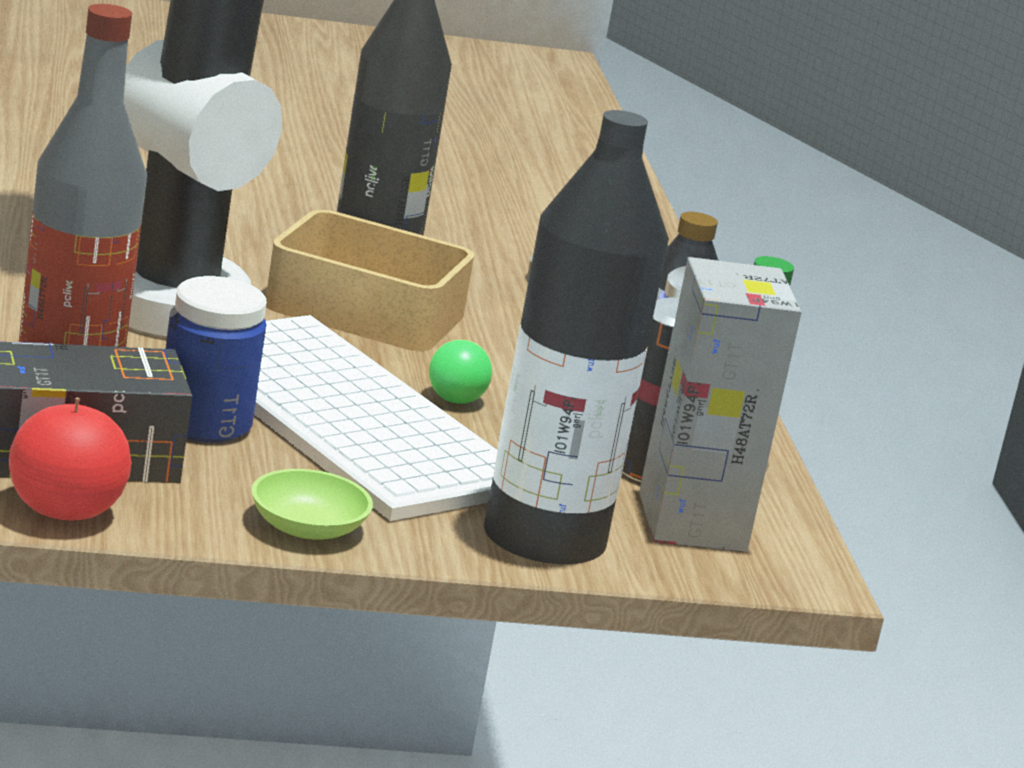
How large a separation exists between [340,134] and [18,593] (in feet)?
2.800

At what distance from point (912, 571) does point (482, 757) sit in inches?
37.01

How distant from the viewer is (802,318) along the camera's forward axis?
4967 millimetres

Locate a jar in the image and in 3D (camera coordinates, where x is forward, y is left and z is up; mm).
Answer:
(219, 353), at (1971, 207, 22)

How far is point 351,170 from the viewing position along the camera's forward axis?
2.316 meters

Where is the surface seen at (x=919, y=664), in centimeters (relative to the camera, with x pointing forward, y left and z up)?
(383.7, -56.0, -38.6)

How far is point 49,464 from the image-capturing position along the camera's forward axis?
181.8 cm

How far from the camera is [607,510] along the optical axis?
1.928m

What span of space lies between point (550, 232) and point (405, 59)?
1.525 ft

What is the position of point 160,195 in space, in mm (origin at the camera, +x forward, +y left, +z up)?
(2142, 270, 145)

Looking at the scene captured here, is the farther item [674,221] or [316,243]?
[674,221]

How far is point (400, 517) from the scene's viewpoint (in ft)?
6.367

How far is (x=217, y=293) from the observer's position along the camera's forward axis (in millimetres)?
1988

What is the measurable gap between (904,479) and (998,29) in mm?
1378

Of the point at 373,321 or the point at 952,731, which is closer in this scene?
the point at 373,321

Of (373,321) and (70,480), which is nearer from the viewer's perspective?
(70,480)

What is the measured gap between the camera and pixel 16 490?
1.852m

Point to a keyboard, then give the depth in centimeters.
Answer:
[368, 424], 203.9 centimeters

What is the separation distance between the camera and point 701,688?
12.048 feet
